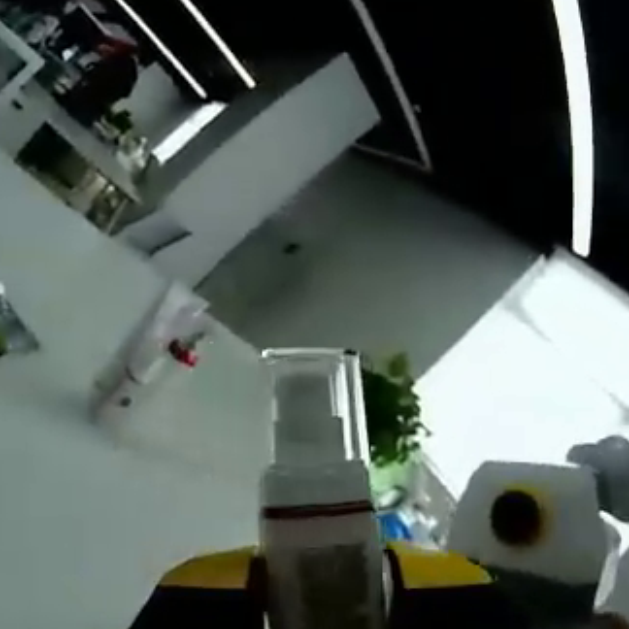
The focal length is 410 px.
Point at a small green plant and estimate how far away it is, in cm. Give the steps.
Location: (391, 400)
Edges: (381, 366), (402, 460)
Apparent size = sqrt((402 - 381)**2 + (460 - 366)**2) = 96 px
Real size ~ 29.4 cm
Depth = focal length * real size / apparent size = 410 * 29.4 / 96 = 125.6 cm
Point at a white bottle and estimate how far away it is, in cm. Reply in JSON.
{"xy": [317, 523], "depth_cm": 10.0}
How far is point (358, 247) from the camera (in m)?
3.301
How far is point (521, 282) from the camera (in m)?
2.702
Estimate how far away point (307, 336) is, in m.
3.113
